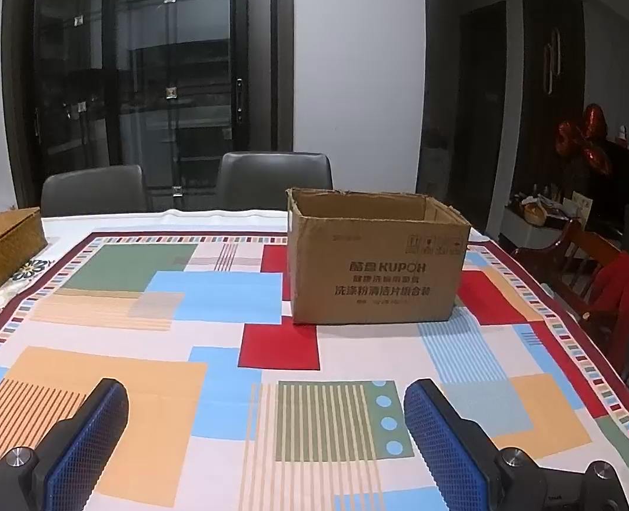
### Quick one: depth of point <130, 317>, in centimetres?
About 47.1 centimetres.

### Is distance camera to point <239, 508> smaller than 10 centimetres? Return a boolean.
False

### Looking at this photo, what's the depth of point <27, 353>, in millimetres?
About 364 millimetres.

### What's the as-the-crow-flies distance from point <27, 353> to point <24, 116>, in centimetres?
About 188.2 centimetres.

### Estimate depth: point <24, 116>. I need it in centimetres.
About 144.4 centimetres.

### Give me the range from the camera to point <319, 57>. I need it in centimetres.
About 142.3 centimetres.

